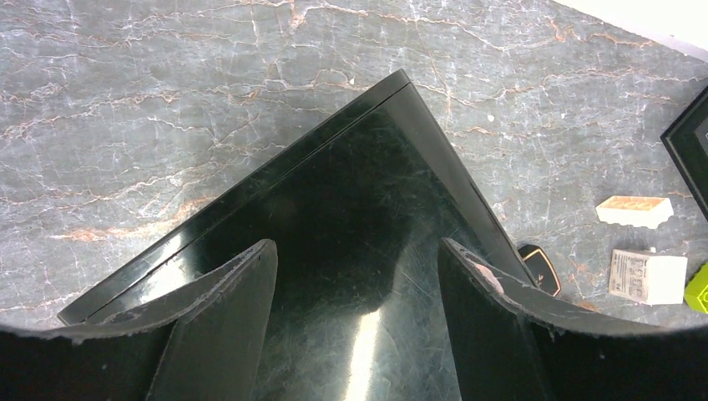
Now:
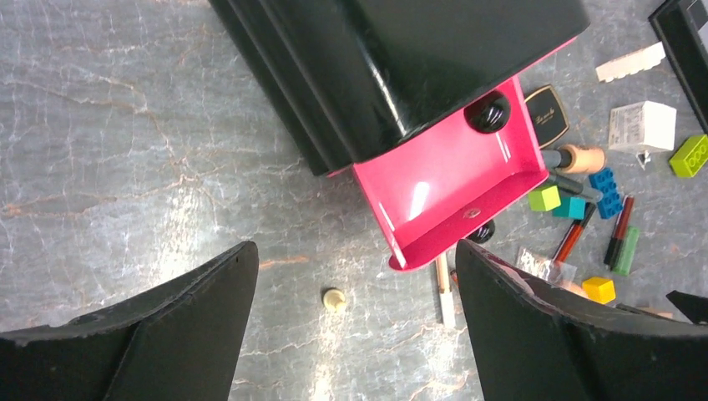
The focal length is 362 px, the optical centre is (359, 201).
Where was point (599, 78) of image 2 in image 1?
[600, 218]
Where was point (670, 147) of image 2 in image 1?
[679, 302]
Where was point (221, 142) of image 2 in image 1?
hidden
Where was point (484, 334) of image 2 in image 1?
on the gripper
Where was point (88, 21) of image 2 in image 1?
[20, 277]
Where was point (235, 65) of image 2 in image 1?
hidden
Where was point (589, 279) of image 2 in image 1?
out of view
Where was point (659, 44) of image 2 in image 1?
[667, 202]
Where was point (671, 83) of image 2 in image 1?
[686, 205]
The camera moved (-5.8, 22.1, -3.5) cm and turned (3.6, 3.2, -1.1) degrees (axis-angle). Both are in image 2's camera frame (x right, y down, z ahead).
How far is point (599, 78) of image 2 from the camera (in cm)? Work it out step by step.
Same point in image 1: (600, 218)
Lens distortion: small
With the camera's turn undone = (600, 218) rotated by (-3.6, -3.2, 1.1) degrees = (572, 244)
Shift in y = 244 - 78 = 166 px
Pixels from centre = 244 - 201 = 43 px
Depth = (focal length * move down - pixels from centre * move ahead) / shift = (362 * 22.1 - 43 * (-3.5)) / 166 = (8000.2 - (-150.5)) / 166 = 8150.7 / 166 = 49.1 cm
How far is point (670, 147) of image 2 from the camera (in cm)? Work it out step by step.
Same point in image 1: (679, 302)
Lens distortion: small
With the camera's turn undone = (679, 302) rotated by (-3.6, -3.2, 1.1) degrees = (648, 328)
Shift in y = 328 - 147 = 181 px
Pixels from centre = 328 - 201 = 127 px
Depth = (focal length * move down - pixels from centre * move ahead) / shift = (362 * 22.1 - 127 * (-3.5)) / 181 = (8000.2 - (-444.5)) / 181 = 8444.7 / 181 = 46.7 cm
